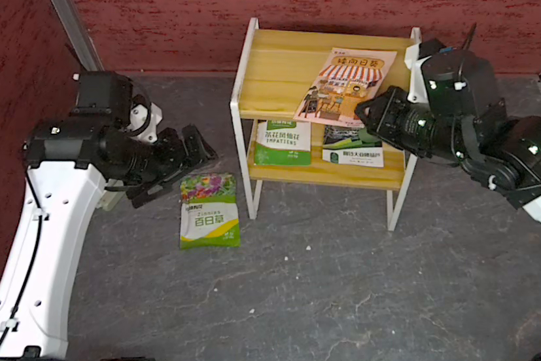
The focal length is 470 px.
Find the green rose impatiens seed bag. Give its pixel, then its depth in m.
(278, 142), 0.892 m
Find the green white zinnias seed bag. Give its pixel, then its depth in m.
(210, 211), 0.973 m
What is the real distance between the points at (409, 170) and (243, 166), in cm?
28.3
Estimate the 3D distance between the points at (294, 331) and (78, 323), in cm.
38.5
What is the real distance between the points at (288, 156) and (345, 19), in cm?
41.5
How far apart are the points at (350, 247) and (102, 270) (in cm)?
48.1
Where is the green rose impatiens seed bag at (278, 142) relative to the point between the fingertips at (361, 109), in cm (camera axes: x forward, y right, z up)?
20.6, -13.1, -5.7
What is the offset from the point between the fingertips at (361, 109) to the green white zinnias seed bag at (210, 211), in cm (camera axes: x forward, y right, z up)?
28.7, -27.4, -20.2
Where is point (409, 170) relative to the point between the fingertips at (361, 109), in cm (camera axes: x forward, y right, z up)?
10.1, 9.2, -9.8
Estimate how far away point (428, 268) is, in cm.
91.3
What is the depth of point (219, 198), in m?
1.002
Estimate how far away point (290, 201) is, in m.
1.004
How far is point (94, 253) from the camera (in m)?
0.926
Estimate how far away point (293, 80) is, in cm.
76.5
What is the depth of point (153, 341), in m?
0.825
